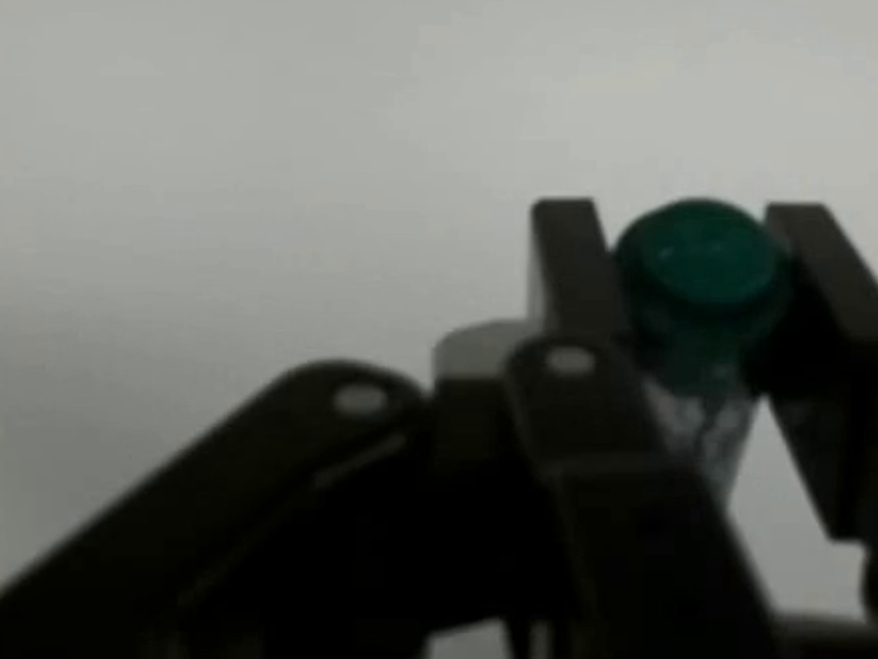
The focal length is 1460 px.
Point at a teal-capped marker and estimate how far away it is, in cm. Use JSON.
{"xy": [699, 256], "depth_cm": 15.3}
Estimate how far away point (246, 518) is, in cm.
10.5
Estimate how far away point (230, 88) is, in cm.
26.5
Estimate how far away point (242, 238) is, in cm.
26.2
